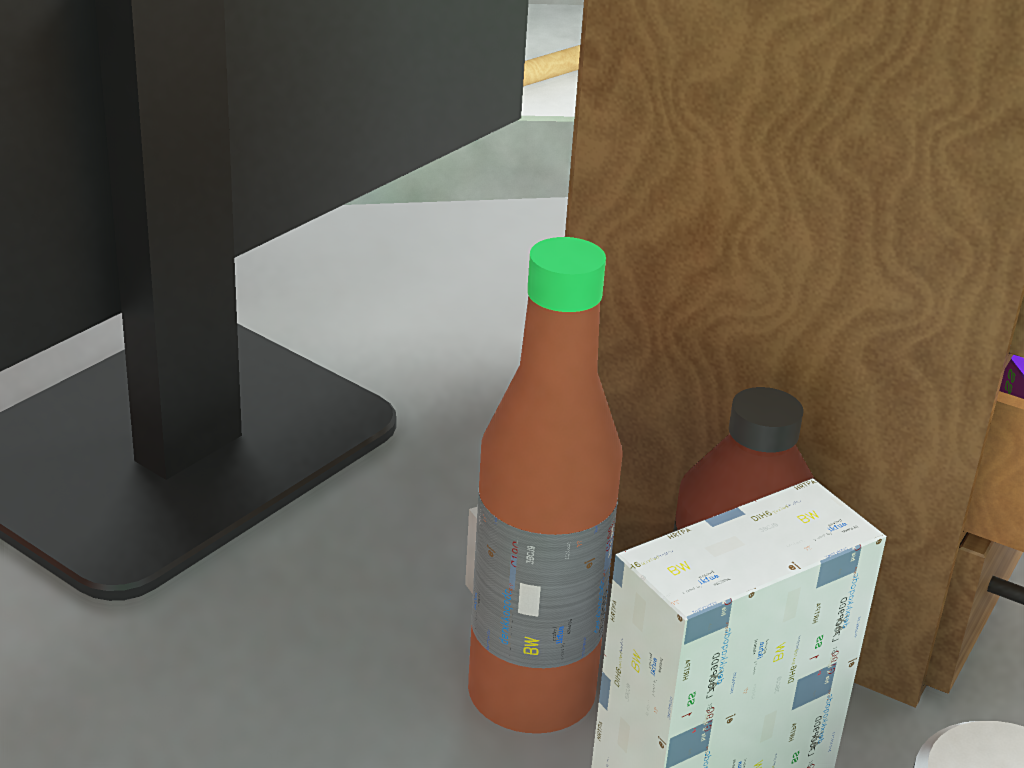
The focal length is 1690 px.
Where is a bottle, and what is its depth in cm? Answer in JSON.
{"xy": [547, 507], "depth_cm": 69.5}
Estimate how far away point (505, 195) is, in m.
2.094
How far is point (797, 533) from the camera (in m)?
0.602
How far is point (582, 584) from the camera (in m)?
0.724
